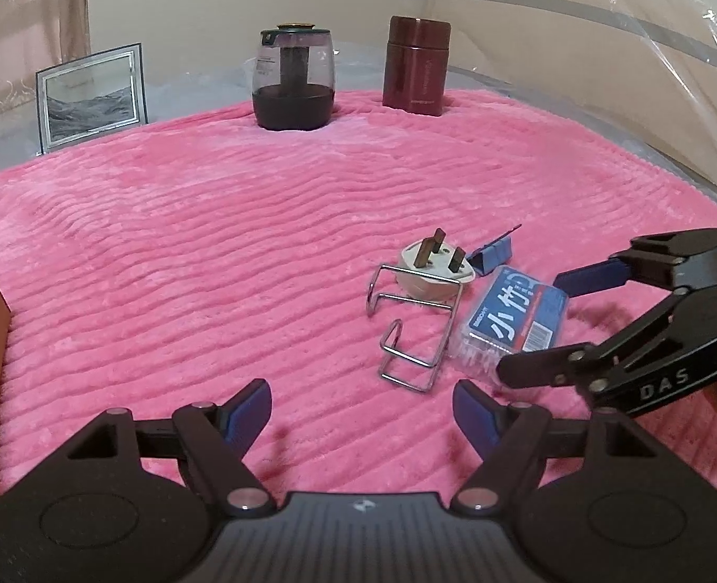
distance camera the surface at (x=418, y=334)
Measure in centimetres.
Answer: 23.3
Distance of the surface at (x=651, y=91) from the lens (centimetres)?
Answer: 70.3
Tell me which of the surface at (x=386, y=460) and the surface at (x=462, y=309) sits nearer to the lens.
Answer: surface at (x=386, y=460)
What's the difference between how far the surface at (x=602, y=308) is and how far the surface at (x=621, y=349) is from the camera (centimetres)?
Answer: 13.1
i need the depth for the surface at (x=247, y=100)
Measure in centimetres.
Answer: 67.9
